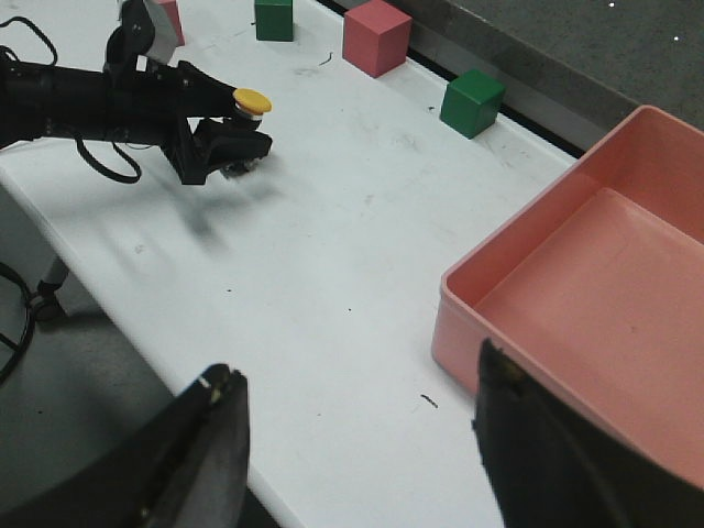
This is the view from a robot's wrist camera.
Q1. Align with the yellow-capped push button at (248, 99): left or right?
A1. Pretty sure it's left.

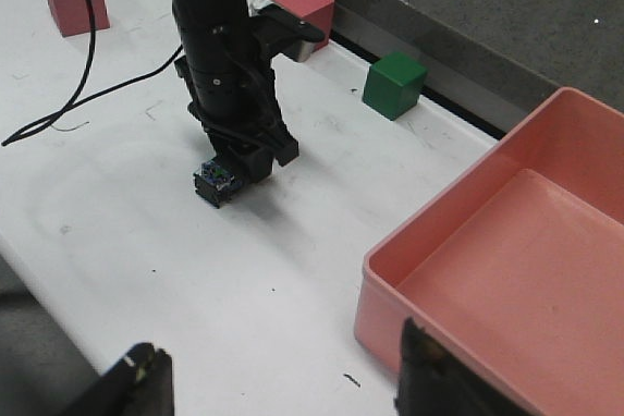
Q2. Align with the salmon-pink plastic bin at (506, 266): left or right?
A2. Pretty sure it's right.

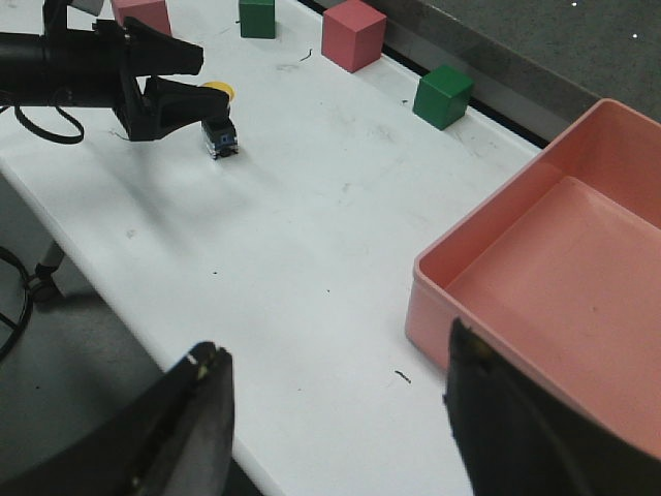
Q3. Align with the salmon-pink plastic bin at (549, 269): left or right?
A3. Pretty sure it's right.

